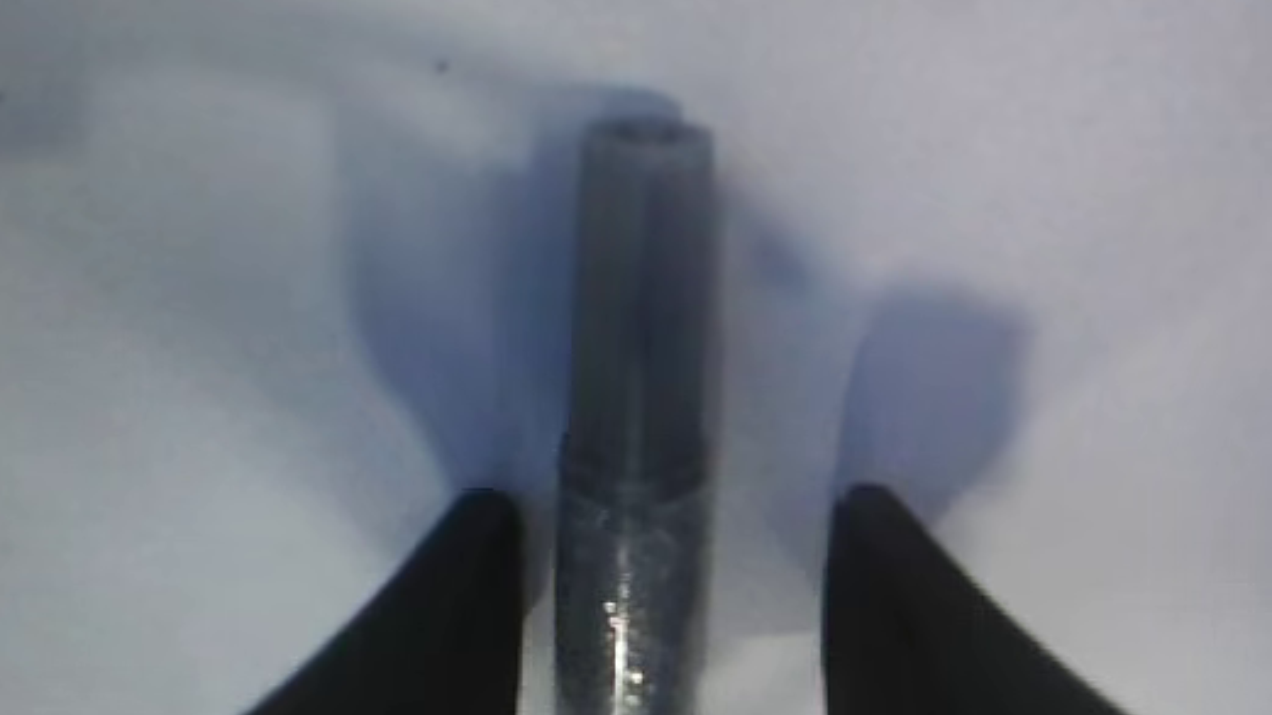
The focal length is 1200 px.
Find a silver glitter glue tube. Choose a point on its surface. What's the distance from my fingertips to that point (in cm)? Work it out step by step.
Where the fingertips would meet: at (672, 572), depth: about 12.0 cm
Silver glitter glue tube: at (636, 452), depth: about 10.7 cm
Ahead = object depth - fingertip depth = 10.7 - 12.0 = -1.3 cm
Right of the fingertips: about -0.3 cm
Down from the fingertips: about -1.4 cm
Straight-line distance = sqrt(ahead^2 + right^2 + down^2) = sqrt((-1.3)^2 + (-0.3)^2 + (-1.4)^2) = 1.9 cm
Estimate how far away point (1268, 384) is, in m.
0.125
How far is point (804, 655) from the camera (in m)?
0.131
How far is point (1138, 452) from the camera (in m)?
0.126
